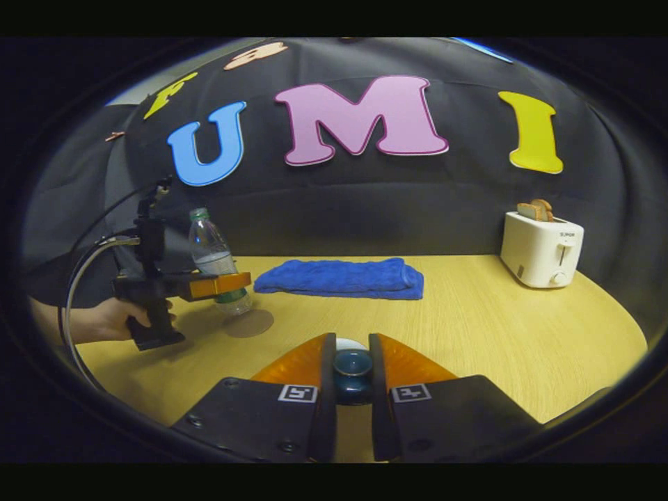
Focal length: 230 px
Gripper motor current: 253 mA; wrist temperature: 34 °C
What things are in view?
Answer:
A plastic bottle, a folded blue cloth, a white toaster, a dark teal object between the gripper's fingers, a second gripper held by a hand, and colourful letters on a dark backdrop.
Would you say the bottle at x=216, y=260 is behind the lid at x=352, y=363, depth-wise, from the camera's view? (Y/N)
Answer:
Y.
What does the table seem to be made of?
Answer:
Light-coloured wood
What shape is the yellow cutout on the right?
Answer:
A capital letter I
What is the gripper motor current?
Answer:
The gripper motor current is 253 mA.
